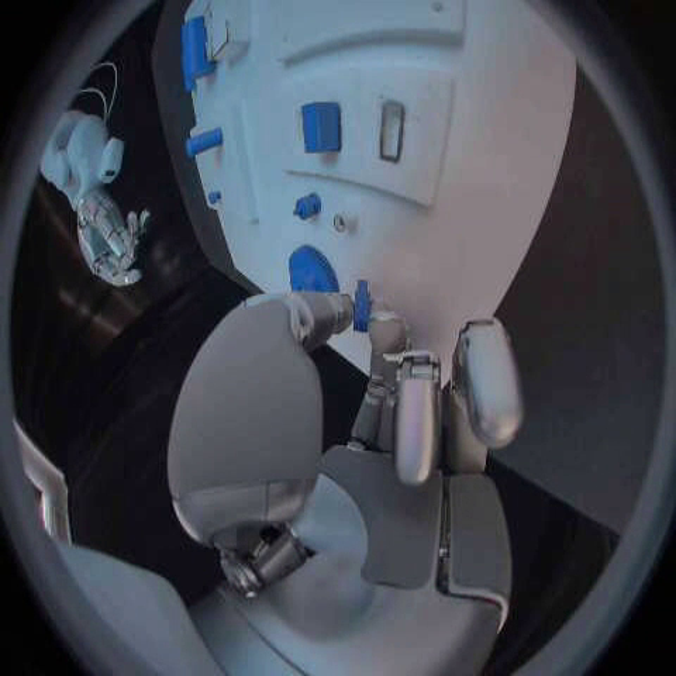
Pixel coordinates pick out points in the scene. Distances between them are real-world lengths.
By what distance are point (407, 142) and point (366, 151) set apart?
2.2 cm

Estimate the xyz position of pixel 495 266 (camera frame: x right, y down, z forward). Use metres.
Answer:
(0.080, -0.029, 0.075)

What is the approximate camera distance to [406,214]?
3.65 inches

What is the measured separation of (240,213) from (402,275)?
193 millimetres

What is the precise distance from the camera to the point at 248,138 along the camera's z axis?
0.409ft

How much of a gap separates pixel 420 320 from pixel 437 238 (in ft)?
0.166

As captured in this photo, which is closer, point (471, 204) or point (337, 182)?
point (471, 204)

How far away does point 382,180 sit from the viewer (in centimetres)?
8.5

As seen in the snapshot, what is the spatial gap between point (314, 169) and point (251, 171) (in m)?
0.093

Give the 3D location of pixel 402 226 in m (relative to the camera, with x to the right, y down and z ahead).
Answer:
(0.036, -0.052, 0.098)

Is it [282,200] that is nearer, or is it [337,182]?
[337,182]

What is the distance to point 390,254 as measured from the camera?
113mm

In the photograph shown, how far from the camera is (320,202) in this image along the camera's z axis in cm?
12.4

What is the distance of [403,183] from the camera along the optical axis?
3.14 inches

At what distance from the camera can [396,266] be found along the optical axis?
11.6cm

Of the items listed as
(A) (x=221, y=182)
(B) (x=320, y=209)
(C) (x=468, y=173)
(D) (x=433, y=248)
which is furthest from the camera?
(A) (x=221, y=182)

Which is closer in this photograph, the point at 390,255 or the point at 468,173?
the point at 468,173

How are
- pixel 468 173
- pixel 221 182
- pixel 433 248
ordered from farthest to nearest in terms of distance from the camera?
pixel 221 182
pixel 433 248
pixel 468 173

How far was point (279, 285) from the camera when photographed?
23.7cm

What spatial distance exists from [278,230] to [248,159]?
6.7cm

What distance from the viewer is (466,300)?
0.095 metres

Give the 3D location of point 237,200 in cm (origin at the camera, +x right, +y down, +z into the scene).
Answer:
(-11.7, -12.6, 17.6)

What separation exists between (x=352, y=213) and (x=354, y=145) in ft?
0.119
